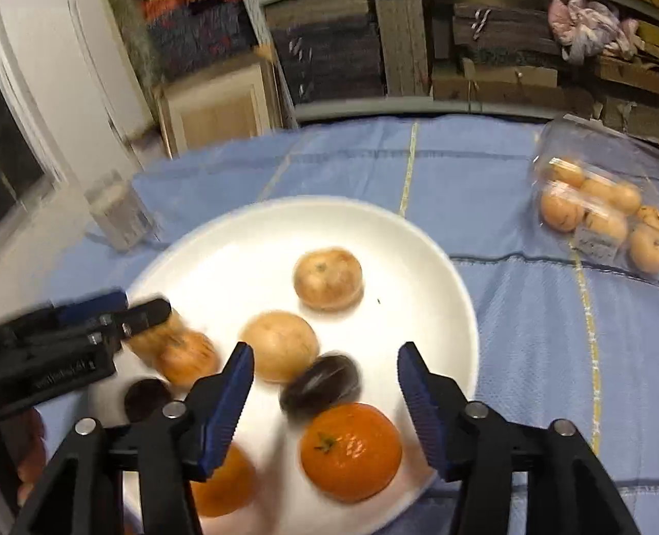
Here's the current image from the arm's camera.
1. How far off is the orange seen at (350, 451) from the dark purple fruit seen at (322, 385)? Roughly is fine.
34 mm.
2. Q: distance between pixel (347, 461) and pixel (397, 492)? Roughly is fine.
27 mm.
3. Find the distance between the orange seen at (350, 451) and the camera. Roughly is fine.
111 mm.
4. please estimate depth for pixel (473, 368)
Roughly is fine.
134 mm.
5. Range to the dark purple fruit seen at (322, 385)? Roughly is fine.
136 mm.
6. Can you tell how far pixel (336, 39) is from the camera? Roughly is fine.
924 mm.
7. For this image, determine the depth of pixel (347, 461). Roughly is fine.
110 mm.
